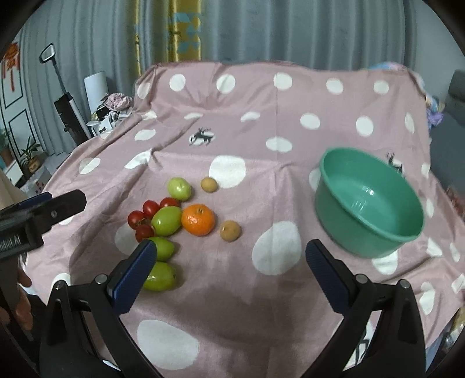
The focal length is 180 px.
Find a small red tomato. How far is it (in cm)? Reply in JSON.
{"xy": [144, 231], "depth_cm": 20.9}
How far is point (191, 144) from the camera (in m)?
0.427
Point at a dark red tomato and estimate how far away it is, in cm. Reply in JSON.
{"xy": [168, 201], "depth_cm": 25.6}
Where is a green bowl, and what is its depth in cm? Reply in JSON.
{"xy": [367, 206], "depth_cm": 27.0}
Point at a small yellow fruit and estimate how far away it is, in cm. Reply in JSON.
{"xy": [209, 184], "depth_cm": 29.4}
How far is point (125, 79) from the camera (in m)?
0.883
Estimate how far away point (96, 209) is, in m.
0.236
